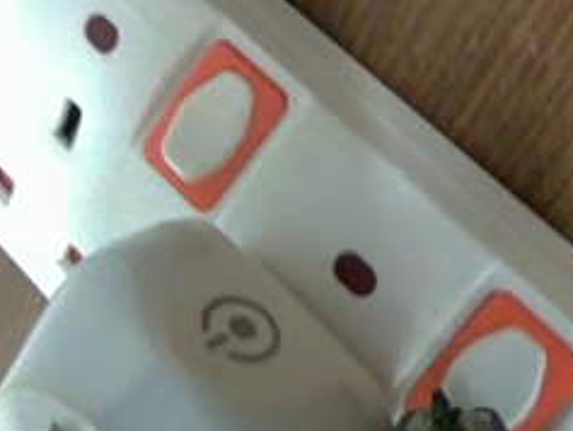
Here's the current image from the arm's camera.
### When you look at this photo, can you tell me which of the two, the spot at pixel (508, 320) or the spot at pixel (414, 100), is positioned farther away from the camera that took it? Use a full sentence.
Depth comparison of the spot at pixel (508, 320) and the spot at pixel (414, 100): the farther is the spot at pixel (414, 100).

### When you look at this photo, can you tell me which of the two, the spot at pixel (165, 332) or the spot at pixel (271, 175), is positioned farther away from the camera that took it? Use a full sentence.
Depth comparison of the spot at pixel (165, 332) and the spot at pixel (271, 175): the farther is the spot at pixel (271, 175).

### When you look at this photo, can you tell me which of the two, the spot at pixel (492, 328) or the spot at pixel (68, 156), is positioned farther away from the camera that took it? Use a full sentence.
Depth comparison of the spot at pixel (492, 328) and the spot at pixel (68, 156): the farther is the spot at pixel (68, 156).

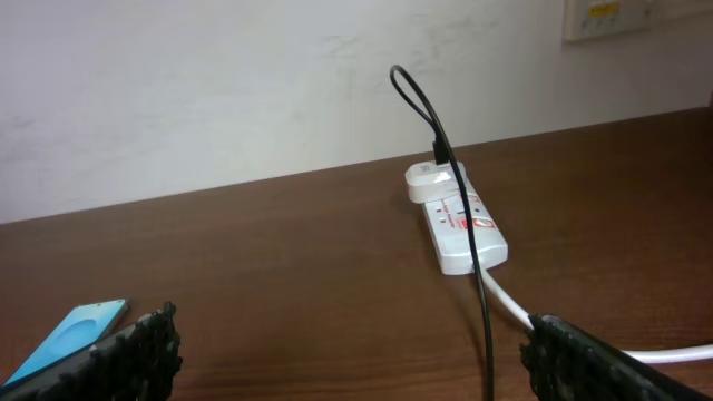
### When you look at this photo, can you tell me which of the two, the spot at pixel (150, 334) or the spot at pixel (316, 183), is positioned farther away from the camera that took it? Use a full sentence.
Depth comparison of the spot at pixel (150, 334) and the spot at pixel (316, 183): the farther is the spot at pixel (316, 183).

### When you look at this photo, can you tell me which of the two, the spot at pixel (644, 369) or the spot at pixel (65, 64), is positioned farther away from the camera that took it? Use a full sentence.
Depth comparison of the spot at pixel (644, 369) and the spot at pixel (65, 64): the farther is the spot at pixel (65, 64).

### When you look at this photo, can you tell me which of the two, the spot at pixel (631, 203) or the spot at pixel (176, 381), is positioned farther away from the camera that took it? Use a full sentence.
Depth comparison of the spot at pixel (631, 203) and the spot at pixel (176, 381): the farther is the spot at pixel (631, 203).

